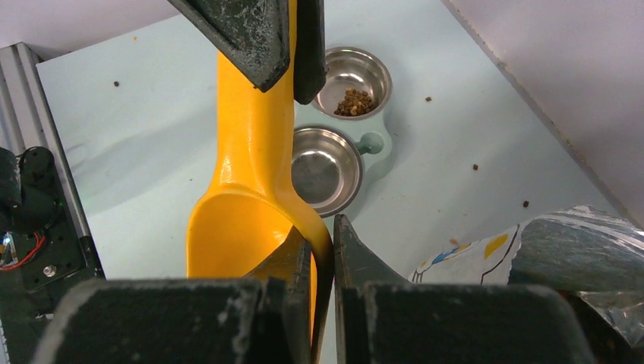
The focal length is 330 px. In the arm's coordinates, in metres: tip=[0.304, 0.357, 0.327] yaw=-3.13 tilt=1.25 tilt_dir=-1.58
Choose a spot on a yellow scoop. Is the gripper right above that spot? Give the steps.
Yellow scoop: at (249, 210)
Where the gripper would land: (315, 279)
Gap right in the picture ~ -0.029 m
Gap up in the picture ~ -0.003 m
Picture right, in the arm's axes = (cos(yaw), sin(yaw)) = (cos(-3.13), sin(-3.13)) = (-1.000, -0.012)
Picture up, in the arm's axes = (-sin(yaw), cos(yaw)) = (0.012, -1.000)
Move = gap right * picture right + gap up * picture up = -0.029 * (-1.000, -0.012) + (-0.003) * (0.012, -1.000) = (0.029, 0.003) m
New position = tip + move = (0.304, 0.357) + (0.029, 0.003) = (0.333, 0.360) m
Distance to move = sqrt(0.029**2 + 0.003**2) = 0.029 m
Lined up (within 0.02 m)? 0.029 >= 0.02, so no
